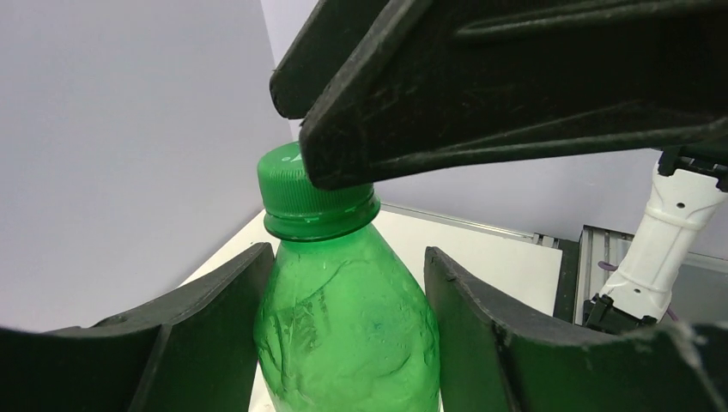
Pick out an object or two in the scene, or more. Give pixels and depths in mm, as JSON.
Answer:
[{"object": "all-green bottle", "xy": [343, 334], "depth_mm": 96}]

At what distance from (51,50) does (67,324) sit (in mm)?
424

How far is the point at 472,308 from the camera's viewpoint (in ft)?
0.284

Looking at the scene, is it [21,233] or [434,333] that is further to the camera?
[21,233]

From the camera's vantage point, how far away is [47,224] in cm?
55.0

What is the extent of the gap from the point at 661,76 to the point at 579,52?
17 millimetres

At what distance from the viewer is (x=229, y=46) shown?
0.778 meters

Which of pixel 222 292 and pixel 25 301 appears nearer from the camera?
pixel 222 292

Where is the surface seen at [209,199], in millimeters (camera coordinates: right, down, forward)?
(-334, -24, 816)

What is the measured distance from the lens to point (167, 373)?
2.76 inches

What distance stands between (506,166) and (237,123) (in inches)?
23.62

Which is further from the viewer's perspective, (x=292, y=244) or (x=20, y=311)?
(x=20, y=311)

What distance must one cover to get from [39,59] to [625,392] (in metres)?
0.694

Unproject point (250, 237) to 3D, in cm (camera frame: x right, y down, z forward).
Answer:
(-26.6, 6.4, 88.7)

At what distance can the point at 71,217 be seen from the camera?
576mm

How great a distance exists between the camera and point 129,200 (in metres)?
0.654

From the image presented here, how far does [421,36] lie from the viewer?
0.060m

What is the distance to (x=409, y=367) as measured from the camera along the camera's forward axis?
0.102 m
